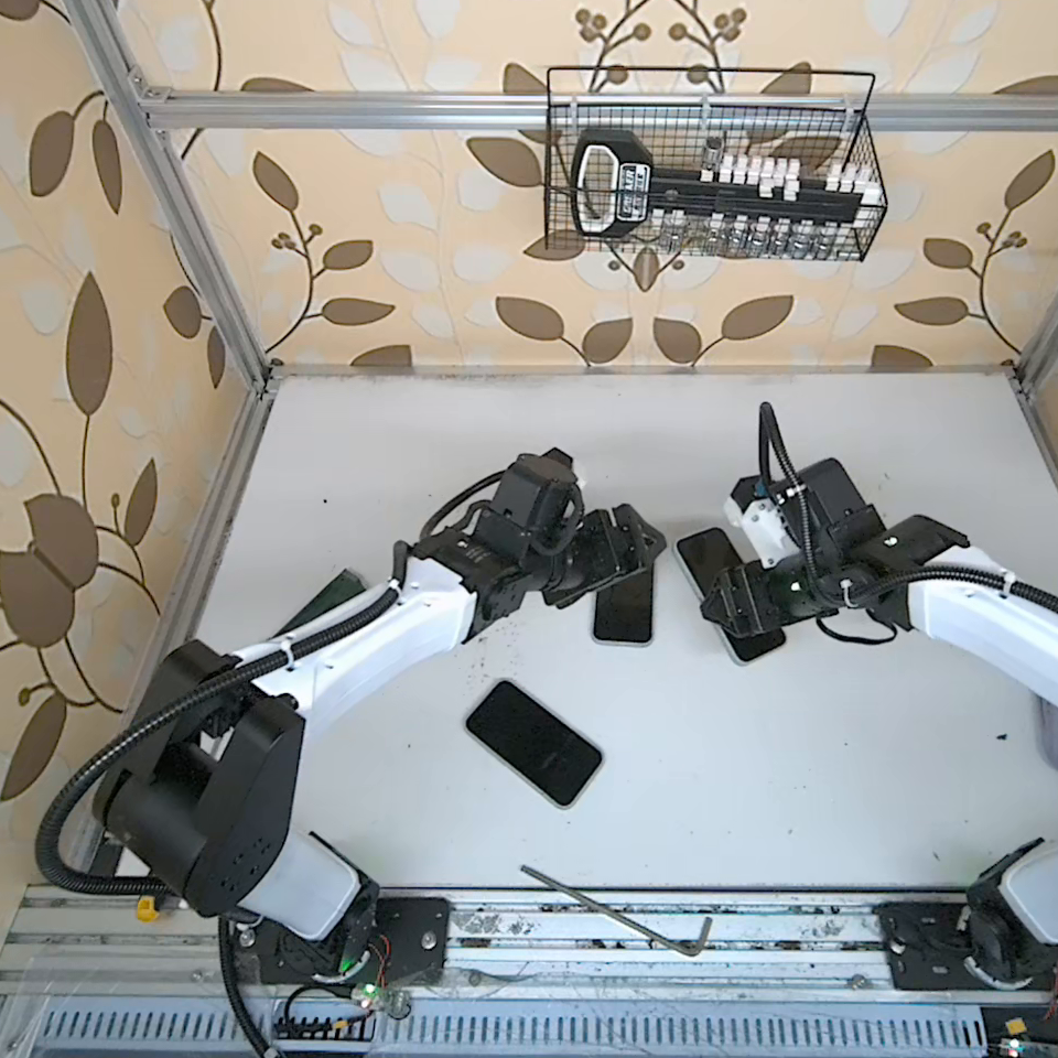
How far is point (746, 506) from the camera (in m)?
0.79
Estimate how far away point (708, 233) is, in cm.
88.4
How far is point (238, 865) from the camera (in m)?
0.45
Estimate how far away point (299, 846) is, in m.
0.56
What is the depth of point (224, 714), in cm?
48.5
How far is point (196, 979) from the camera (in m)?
0.74
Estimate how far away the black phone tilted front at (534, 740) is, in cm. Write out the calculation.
True size ≈ 14.3 cm
Edge pixels: (482, 699), (587, 782)
Size in the image = √((587 − 482)² + (782 − 699)²) = 134 px
Focal length ≈ 810 px
Depth = focal length × true size / size in the image = 810 × 14.3 / 134 = 86.4 cm
